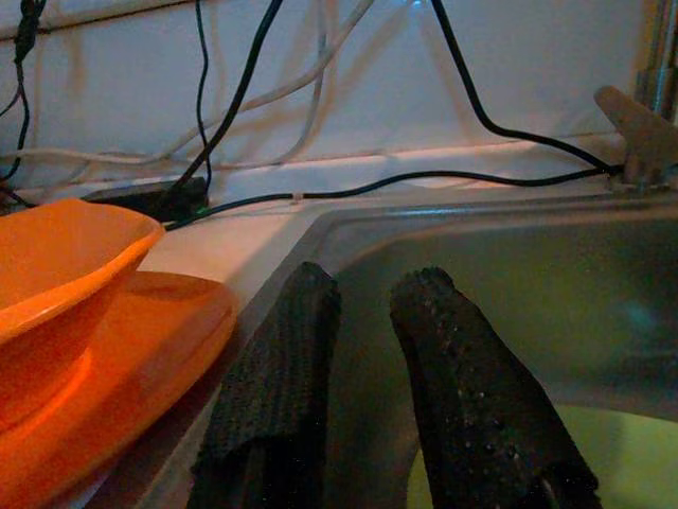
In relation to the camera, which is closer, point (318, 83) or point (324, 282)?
point (324, 282)

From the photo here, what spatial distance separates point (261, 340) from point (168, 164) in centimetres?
40.9

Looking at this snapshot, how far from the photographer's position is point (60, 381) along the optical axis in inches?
6.44

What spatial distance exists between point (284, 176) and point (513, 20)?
234 millimetres

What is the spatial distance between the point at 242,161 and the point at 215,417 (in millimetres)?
384

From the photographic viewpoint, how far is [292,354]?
69 millimetres

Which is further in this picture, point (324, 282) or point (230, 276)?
point (230, 276)

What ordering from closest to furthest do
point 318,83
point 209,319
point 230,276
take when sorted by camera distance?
point 209,319
point 230,276
point 318,83

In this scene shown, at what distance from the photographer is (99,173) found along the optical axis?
461mm

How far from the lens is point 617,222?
0.940 feet

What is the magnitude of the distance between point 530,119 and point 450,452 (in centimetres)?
34.9

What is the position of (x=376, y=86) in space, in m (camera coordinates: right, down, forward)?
(0.034, -0.143, 0.365)

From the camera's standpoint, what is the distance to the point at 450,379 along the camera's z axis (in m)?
0.066

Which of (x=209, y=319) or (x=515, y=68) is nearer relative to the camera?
(x=209, y=319)

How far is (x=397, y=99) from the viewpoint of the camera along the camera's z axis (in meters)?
0.367

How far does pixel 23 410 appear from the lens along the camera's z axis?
5.99 inches

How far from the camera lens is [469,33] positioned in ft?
1.078

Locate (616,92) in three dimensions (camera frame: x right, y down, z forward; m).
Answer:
(0.180, -0.102, 0.268)

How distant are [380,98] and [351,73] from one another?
1.30 inches

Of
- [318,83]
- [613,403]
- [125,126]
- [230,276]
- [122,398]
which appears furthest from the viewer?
[125,126]

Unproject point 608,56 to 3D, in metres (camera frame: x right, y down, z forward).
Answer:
(0.207, -0.148, 0.317)

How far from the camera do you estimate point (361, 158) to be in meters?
0.398

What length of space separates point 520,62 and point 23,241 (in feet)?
1.187
